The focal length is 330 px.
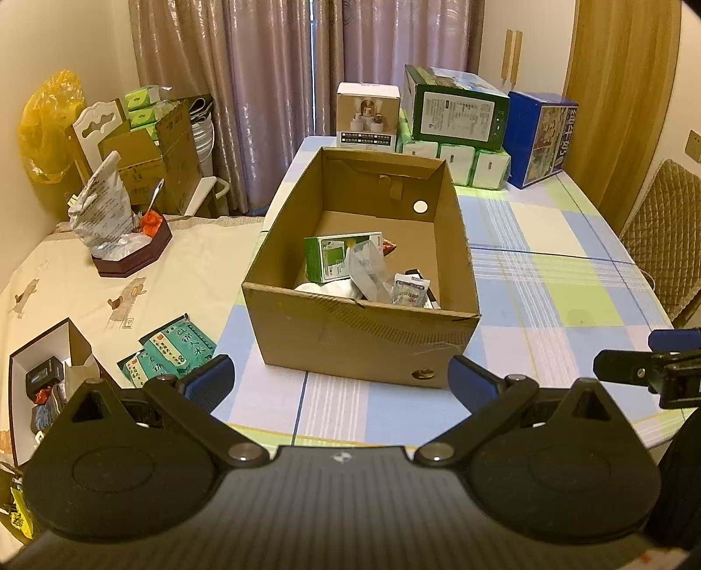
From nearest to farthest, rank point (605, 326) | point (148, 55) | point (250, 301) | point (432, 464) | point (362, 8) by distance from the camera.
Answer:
point (432, 464), point (250, 301), point (605, 326), point (362, 8), point (148, 55)

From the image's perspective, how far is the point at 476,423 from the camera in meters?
0.068

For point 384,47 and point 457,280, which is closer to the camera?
point 457,280

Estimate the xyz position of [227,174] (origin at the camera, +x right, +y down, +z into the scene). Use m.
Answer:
(-0.671, -0.606, 1.770)

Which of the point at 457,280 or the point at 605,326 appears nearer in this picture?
the point at 457,280

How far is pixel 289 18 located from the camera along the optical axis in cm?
120.6

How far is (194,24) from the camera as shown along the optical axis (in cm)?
118.9

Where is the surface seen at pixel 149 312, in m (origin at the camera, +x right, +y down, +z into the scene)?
(-0.524, 0.096, 0.778)

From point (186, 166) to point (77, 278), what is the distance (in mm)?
654

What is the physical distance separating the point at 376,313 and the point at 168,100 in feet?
4.744

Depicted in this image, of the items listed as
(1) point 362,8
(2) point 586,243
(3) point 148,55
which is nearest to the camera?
(2) point 586,243

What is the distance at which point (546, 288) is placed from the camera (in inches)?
18.58

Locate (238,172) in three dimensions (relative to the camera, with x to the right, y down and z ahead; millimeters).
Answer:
(-599, -614, 1769)

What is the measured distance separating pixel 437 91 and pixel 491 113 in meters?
0.126

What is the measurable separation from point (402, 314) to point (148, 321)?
0.746m

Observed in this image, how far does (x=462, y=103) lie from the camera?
0.566m

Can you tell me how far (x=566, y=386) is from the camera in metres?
0.338

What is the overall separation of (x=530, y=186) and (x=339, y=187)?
52.1 cm

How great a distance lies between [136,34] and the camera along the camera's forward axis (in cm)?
116.8

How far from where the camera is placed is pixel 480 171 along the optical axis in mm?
664

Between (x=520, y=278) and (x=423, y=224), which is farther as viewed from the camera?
(x=423, y=224)

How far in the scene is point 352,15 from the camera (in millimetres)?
1188

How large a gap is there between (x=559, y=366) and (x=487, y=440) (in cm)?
40.7
